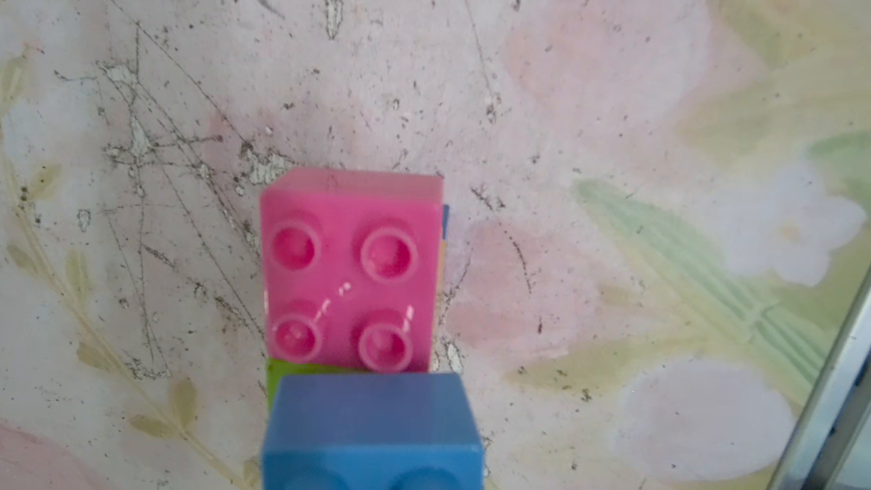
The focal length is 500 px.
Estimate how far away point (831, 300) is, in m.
0.185
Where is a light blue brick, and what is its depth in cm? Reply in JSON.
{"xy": [374, 441], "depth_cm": 7.0}
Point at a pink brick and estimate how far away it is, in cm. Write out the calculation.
Location: (349, 226)
Edge pixels: (263, 264), (437, 275)
Span in pixels = √((437 − 263)² + (275 − 264)²) = 174 px
True span ≈ 3.0 cm
Distance from the camera = focal length × true span / span in pixels = 500 × 3.0 / 174 = 8.6 cm
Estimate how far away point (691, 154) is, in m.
0.178
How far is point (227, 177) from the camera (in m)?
0.214
